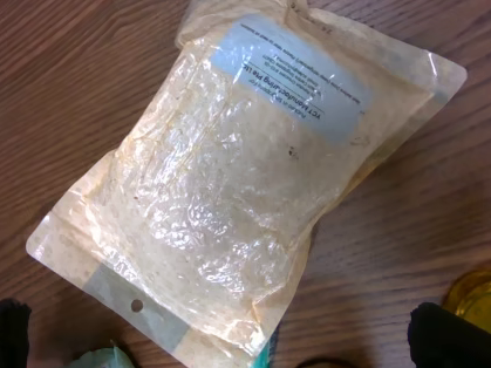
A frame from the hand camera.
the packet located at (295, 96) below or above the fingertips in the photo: Above.
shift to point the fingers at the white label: Right by 2.0 centimetres and up by 4.8 centimetres.
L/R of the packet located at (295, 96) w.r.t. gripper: Right.
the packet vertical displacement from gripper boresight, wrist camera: Up by 3.1 centimetres.
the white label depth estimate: 18.3 centimetres.
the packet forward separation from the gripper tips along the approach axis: 11.7 centimetres.
